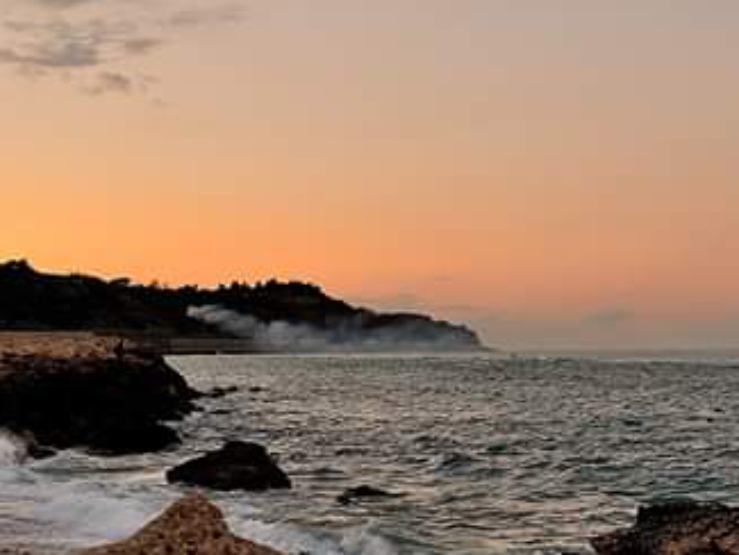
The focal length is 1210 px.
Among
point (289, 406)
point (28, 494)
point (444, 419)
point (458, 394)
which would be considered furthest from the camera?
point (458, 394)

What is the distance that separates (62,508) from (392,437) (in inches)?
818

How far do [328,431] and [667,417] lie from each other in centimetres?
1307

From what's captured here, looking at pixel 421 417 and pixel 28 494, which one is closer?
pixel 28 494

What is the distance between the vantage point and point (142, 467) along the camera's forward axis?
27583 mm

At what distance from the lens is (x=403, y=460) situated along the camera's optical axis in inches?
1246

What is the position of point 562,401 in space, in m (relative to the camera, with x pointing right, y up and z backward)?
(9.72, -6.24, -59.99)

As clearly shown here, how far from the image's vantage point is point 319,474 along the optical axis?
92.5 ft

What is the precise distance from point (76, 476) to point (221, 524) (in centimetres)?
1893

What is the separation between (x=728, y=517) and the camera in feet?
40.3

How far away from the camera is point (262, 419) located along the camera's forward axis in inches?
1923

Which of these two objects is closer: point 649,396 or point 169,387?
point 169,387

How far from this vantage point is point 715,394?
63690mm

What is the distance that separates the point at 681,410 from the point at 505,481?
25599 mm

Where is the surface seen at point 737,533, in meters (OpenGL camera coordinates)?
(3.57, -2.48, -11.33)

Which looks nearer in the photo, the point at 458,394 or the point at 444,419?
the point at 444,419

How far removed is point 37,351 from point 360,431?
41.6 feet

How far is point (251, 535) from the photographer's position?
18.1 meters

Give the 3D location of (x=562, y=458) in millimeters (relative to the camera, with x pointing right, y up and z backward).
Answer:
(4995, -4681, -30772)

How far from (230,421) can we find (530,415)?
474 inches

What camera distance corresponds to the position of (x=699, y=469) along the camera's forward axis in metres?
26.9

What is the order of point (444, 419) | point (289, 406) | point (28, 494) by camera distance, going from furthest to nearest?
point (289, 406) > point (444, 419) > point (28, 494)

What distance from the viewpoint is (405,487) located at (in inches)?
991
